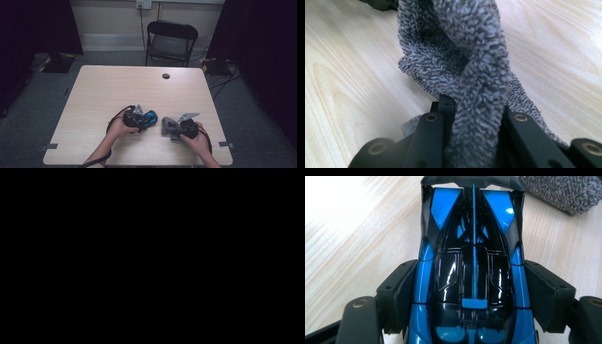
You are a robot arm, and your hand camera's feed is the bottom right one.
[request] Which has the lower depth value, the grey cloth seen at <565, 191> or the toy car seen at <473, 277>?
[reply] The toy car is closer.
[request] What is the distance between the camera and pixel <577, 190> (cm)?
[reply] Estimated at 11.2 centimetres.
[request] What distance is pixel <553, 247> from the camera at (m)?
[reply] The camera is 0.116 metres from pixel <553, 247>.
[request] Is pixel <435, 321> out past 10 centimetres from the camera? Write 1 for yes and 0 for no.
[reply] 0
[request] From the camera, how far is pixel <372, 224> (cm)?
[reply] Around 12.3 centimetres.
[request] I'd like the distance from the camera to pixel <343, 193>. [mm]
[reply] Roughly 136 millimetres.
